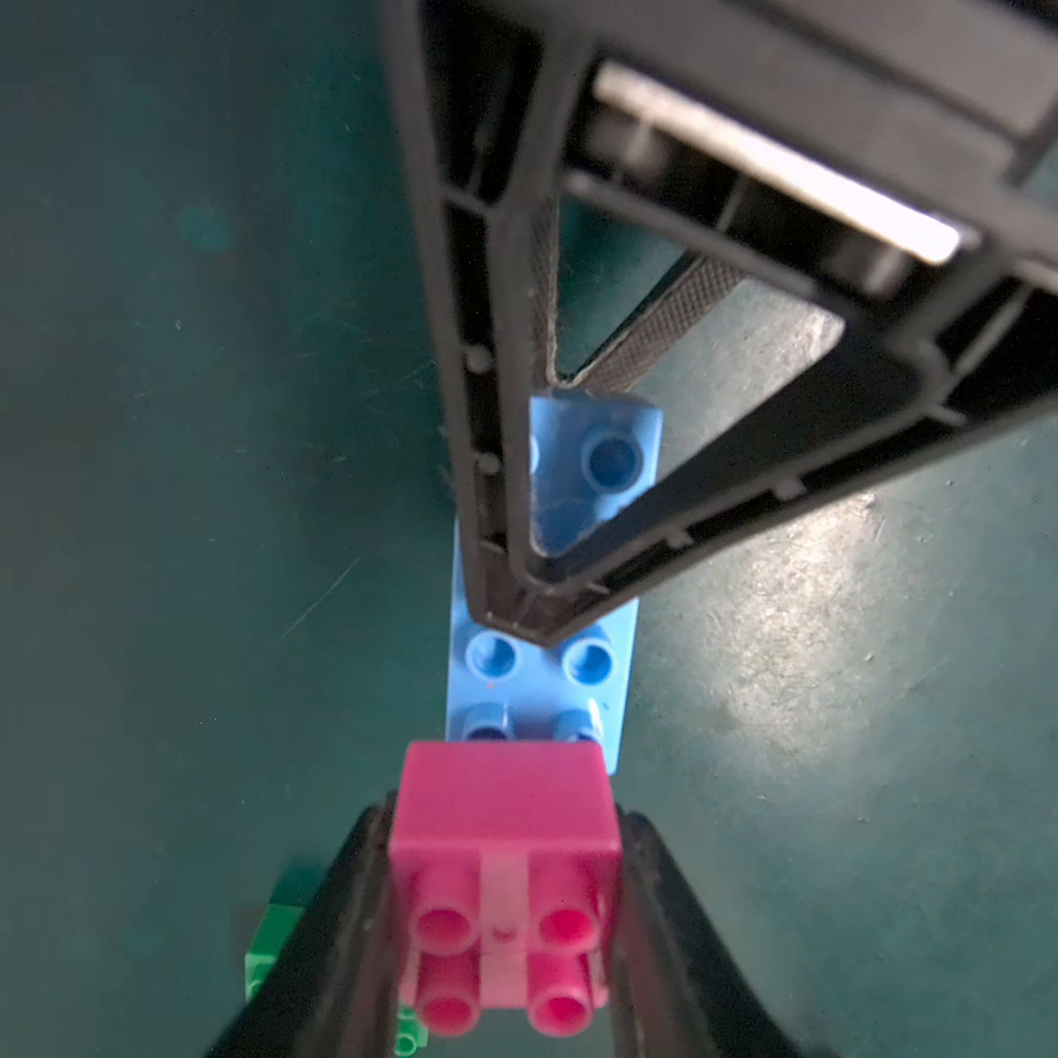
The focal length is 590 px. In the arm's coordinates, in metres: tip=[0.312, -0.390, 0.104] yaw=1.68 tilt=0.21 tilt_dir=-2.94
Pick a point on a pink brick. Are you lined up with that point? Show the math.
Pink brick: pixel (505, 881)
Going straight down, the gripper lands at: (512, 850)
Error right in the image ≈ -0.001 m
Error up in the image ≈ 0.006 m (measured parallel to the ground, though from here the point appears below the landing spot)
Image right, in the arm's axes = (cos(yaw), sin(yaw)) = (cos(1.68), sin(1.68)) = (-0.109, 0.994)
Image up, in the arm's axes = (-sin(yaw), cos(yaw)) = (-0.994, -0.109)
Move = error right * image right + error up * image up = -0.001 * (-0.109, 0.994) + 0.006 * (-0.994, -0.109) = (-0.006, -0.002) m
New position = tip + move = (0.312, -0.390) + (-0.006, -0.002) = (0.306, -0.392) m
Distance to move = sqrt((-0.006)^2 + (-0.002)^2) = 0.006 m
Lined up (within 0.02 m)? 0.006 < 0.02, so yes
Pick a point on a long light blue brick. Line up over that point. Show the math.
Long light blue brick: pixel (539, 677)
Going straight down, the gripper lands at: (512, 850)
Error right in the image ≈ 0.004 m
Error up in the image ≈ 0.018 m
Image right, in the arm's axes = (cos(yaw), sin(yaw)) = (cos(1.68), sin(1.68)) = (-0.109, 0.994)
Image up, in the arm's axes = (-sin(yaw), cos(yaw)) = (-0.994, -0.109)
Move = error right * image right + error up * image up = 0.004 * (-0.109, 0.994) + 0.018 * (-0.994, -0.109) = (-0.018, 0.002) m
New position = tip + move = (0.312, -0.390) + (-0.018, 0.002) = (0.294, -0.388) m
Distance to move = sqrt((-0.018)^2 + 0.002^2) = 0.018 m
Lined up to begin with (within 0.02 m)? 0.018 < 0.02, so yes
